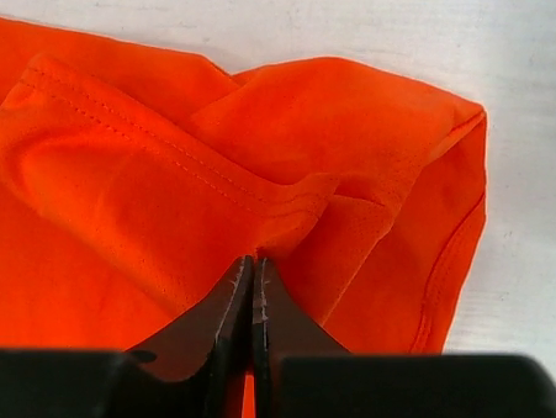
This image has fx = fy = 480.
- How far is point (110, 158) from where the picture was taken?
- 20.1cm
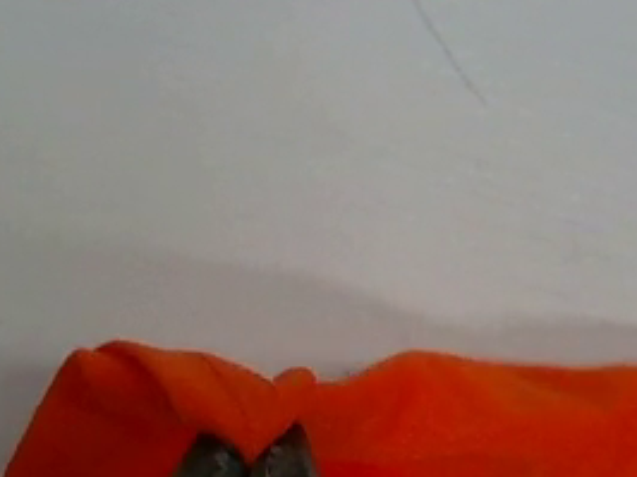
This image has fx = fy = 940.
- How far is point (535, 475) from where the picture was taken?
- 19.6cm
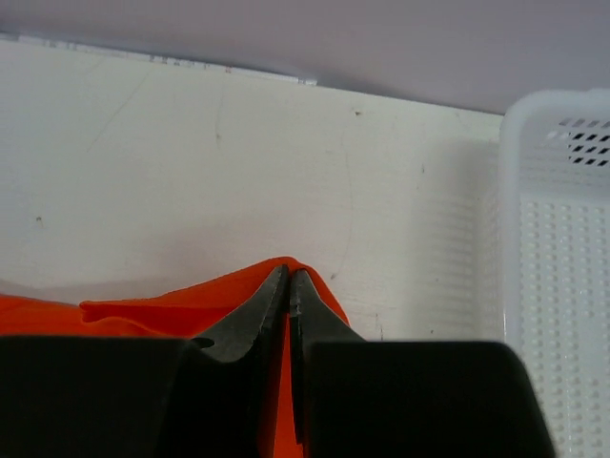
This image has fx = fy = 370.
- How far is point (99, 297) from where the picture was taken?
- 31.5cm
